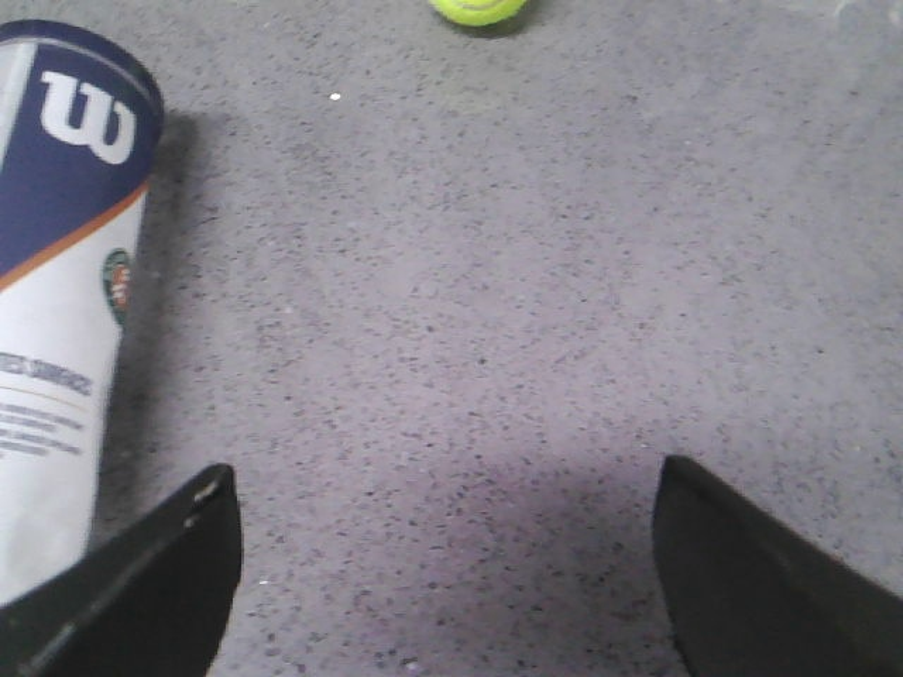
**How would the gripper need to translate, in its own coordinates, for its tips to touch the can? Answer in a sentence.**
My fingers reach the can once I move 0.144 metres to the left, 0.055 metres up and 0.179 metres forward.

